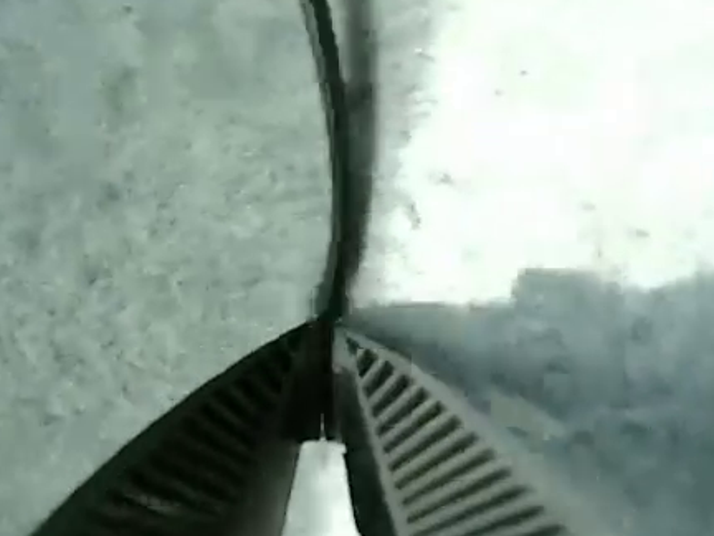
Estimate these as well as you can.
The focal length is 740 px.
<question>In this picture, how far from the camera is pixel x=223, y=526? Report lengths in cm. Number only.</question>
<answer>8.9</answer>
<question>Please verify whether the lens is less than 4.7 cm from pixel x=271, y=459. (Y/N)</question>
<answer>N.</answer>
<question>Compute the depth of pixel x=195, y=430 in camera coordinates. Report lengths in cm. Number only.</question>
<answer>10.3</answer>
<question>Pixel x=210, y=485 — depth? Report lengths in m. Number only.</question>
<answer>0.094</answer>
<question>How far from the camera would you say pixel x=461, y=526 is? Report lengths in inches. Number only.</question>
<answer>3.4</answer>
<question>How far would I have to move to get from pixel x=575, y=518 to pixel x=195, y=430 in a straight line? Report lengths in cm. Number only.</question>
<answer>5.0</answer>
